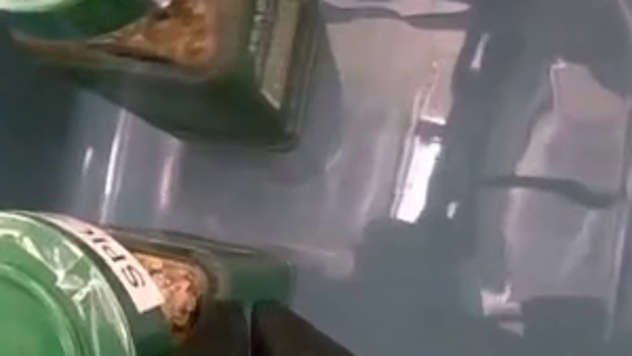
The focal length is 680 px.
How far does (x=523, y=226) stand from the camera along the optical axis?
18.1cm

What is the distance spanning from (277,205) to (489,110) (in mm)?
59

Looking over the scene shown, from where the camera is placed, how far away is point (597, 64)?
18.3cm

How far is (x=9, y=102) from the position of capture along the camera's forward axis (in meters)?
0.163

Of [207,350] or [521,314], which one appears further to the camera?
[521,314]

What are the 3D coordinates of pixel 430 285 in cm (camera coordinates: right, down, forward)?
(2.8, 2.8, 18.2)

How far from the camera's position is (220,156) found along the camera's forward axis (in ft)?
0.627

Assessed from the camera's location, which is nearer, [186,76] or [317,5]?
[186,76]

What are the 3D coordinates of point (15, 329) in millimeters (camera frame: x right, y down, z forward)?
(-39, 20, 83)

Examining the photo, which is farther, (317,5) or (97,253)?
(317,5)

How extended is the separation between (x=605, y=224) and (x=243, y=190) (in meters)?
0.090

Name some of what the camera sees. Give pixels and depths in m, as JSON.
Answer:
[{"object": "green-lidded jar", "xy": [1, 346], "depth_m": 0.083}]

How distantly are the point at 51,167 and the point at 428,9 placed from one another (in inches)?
4.35

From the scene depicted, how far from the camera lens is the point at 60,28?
9.4 centimetres

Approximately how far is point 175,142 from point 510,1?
3.74 inches

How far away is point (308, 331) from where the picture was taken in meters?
0.093

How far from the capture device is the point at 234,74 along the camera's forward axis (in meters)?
0.125

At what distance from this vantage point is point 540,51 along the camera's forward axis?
185 mm
